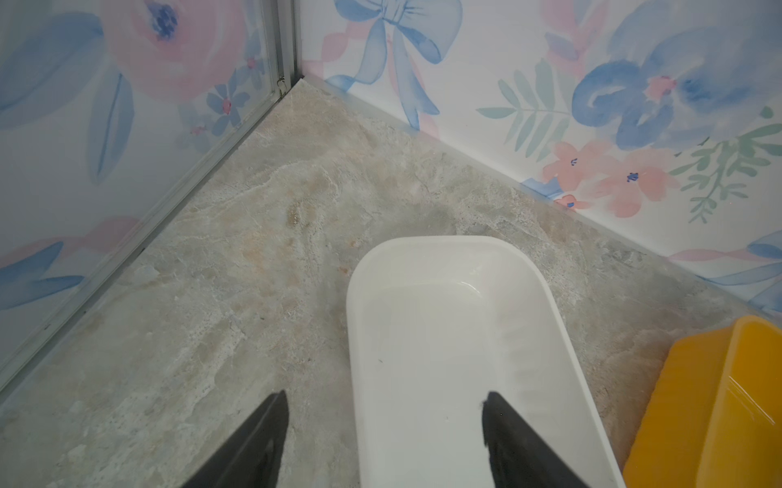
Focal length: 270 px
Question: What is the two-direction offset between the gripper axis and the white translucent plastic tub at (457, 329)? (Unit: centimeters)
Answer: Right by 7.2 cm, down by 9.1 cm.

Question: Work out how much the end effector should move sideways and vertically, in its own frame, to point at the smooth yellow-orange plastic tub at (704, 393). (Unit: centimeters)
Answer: Right by 26.8 cm, down by 11.3 cm.

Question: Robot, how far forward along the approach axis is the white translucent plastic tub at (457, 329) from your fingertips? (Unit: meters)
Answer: 0.139 m.

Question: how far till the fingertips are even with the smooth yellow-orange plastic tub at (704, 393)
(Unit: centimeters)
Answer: 8.9 cm.

